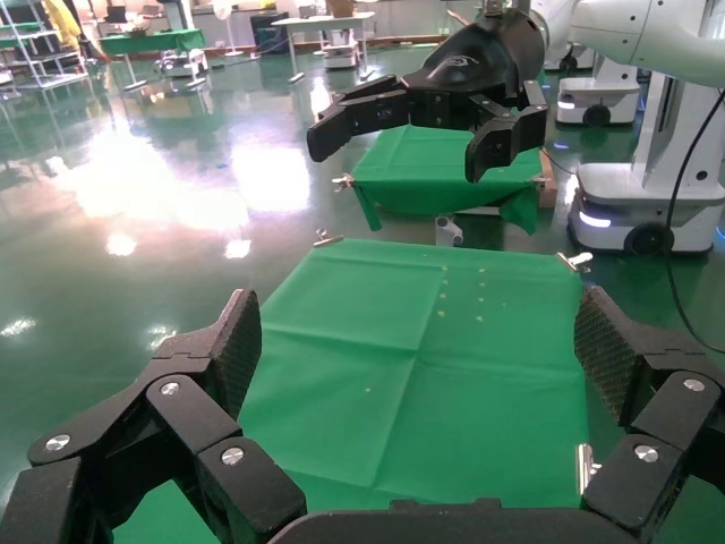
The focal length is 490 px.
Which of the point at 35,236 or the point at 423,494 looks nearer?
the point at 423,494

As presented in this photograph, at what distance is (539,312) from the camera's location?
915mm

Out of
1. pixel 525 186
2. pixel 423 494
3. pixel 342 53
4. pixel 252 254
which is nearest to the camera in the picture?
pixel 423 494

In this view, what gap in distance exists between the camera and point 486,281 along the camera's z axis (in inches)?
39.70

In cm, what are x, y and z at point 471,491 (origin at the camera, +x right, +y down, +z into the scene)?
(13.9, 27.8, 61.4)

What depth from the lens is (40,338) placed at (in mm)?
2178

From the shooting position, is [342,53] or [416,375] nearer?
[416,375]

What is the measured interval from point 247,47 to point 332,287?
22.500ft

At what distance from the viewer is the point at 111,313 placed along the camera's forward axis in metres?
2.314

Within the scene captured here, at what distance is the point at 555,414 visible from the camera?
709 mm

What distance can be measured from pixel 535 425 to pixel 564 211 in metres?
2.380

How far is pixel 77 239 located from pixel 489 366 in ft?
9.270

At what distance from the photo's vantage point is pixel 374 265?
1091 mm

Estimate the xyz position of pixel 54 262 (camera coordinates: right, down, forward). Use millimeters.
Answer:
(-1648, -52, 2709)

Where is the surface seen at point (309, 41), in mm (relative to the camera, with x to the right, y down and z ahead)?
(-741, -3289, 7078)

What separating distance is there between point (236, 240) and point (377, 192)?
1.395 meters

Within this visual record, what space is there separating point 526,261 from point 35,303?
2.337 m

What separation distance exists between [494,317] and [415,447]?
330 millimetres

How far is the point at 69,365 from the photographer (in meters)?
2.037

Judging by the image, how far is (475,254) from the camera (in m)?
1.101

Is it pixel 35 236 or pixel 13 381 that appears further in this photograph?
pixel 35 236

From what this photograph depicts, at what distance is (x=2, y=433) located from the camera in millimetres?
1757

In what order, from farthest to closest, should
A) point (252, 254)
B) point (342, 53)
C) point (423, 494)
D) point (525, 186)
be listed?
point (342, 53)
point (252, 254)
point (525, 186)
point (423, 494)
